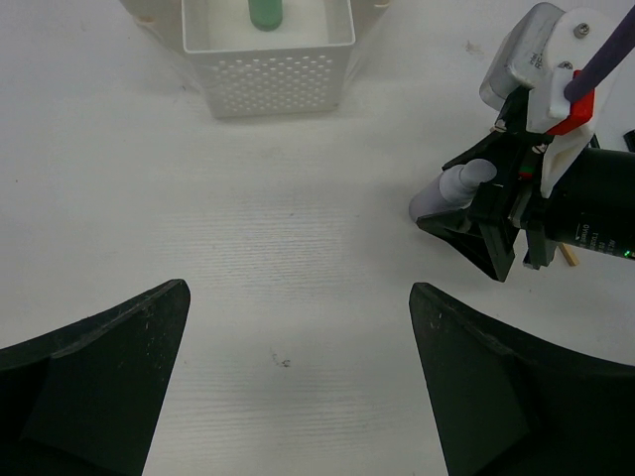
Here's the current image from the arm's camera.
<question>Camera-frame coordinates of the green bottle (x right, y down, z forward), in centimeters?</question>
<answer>(-4.0, -20.9, 35.1)</answer>
